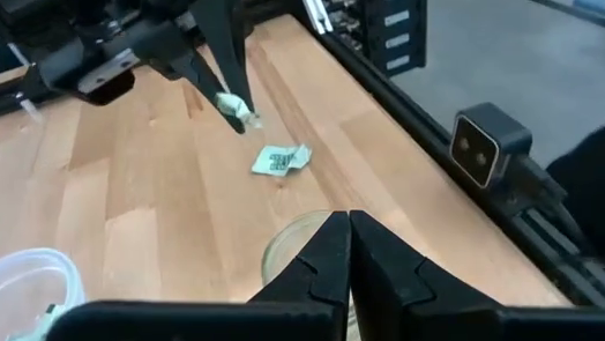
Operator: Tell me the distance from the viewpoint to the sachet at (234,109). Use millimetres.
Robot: The depth is 237 millimetres.
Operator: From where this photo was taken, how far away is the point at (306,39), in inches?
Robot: I'd say 21 inches.
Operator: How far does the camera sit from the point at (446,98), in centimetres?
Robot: The point at (446,98) sits about 183 centimetres away.
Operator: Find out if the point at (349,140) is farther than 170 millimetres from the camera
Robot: Yep.
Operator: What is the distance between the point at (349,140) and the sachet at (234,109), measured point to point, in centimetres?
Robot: Just about 15 centimetres.
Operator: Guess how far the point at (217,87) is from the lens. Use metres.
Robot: It's roughly 0.24 metres from the lens.
